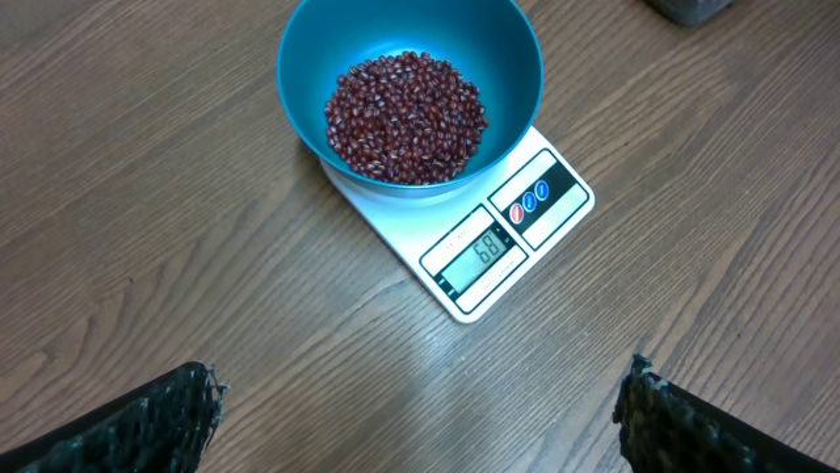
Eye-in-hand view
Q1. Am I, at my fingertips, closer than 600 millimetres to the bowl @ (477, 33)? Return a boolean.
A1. true

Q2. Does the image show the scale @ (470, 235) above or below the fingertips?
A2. above

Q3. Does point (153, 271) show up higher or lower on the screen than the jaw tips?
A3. higher

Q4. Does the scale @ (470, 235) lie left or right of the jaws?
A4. right

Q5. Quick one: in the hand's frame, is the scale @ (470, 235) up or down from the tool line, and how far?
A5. down: 2.7 inches

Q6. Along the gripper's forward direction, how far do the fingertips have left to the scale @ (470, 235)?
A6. 8.7 inches

